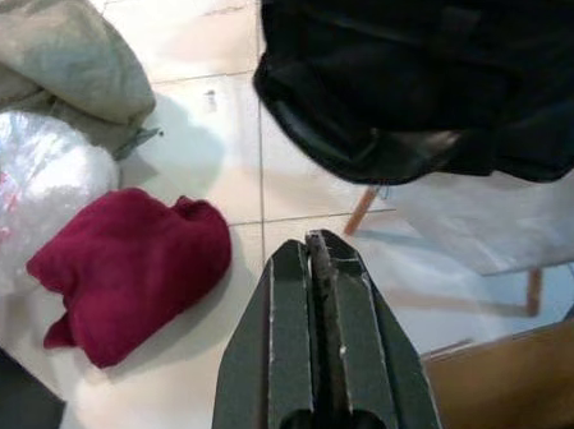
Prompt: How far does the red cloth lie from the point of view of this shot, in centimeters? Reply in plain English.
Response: Judging by eye, the red cloth is 85.3 cm from the camera.

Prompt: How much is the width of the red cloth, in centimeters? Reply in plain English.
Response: In reality, the red cloth is 32.2 cm wide.

